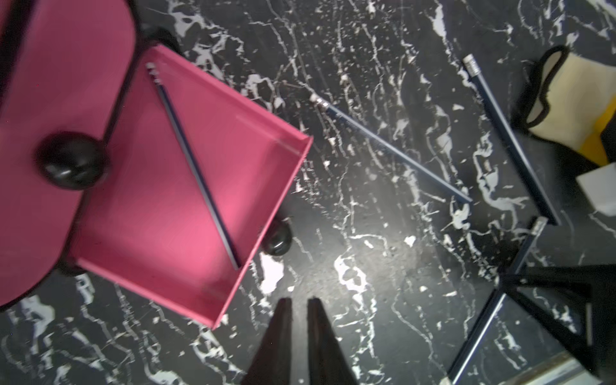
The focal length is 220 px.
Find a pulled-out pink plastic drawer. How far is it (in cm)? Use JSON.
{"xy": [146, 239], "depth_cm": 20.0}
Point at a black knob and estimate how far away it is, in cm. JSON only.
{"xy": [71, 157], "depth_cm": 11.2}
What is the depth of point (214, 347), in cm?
22.2
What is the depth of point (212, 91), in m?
0.190
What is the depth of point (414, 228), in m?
0.221
